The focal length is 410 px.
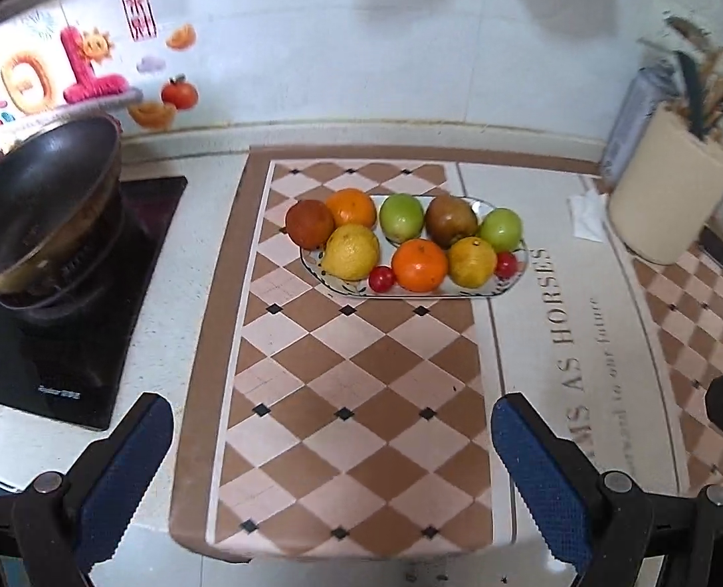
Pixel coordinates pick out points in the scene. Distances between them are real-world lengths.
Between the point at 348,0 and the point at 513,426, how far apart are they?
0.53 meters

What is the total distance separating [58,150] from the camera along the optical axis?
17.99 inches

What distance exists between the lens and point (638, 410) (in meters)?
0.39

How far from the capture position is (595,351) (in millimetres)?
431

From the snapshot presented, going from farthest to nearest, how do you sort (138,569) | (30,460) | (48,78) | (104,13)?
(138,569) > (48,78) > (104,13) > (30,460)

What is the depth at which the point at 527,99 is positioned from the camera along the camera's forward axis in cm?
55.1

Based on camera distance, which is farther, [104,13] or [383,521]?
[104,13]

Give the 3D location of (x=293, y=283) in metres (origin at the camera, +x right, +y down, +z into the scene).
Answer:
(-0.080, -0.011, 0.477)

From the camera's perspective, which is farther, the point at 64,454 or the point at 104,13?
the point at 104,13

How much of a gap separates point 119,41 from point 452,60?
0.49m

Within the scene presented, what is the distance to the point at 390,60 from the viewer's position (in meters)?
0.51

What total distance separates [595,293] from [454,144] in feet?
1.06

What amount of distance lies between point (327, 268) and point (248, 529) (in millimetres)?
286

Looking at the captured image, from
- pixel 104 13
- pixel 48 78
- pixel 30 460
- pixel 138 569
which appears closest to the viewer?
pixel 30 460

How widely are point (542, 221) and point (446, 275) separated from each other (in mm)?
196

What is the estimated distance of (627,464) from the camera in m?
0.35

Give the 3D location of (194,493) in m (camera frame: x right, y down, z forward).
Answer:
(-0.159, 0.197, 0.339)

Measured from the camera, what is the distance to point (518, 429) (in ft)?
0.33

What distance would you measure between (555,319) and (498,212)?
147 mm

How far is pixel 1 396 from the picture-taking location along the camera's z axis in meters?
0.36

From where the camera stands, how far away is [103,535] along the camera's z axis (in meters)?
0.07

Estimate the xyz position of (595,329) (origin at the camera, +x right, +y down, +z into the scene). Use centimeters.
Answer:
(29.3, 4.6, 44.8)

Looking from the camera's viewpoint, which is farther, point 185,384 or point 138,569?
point 138,569
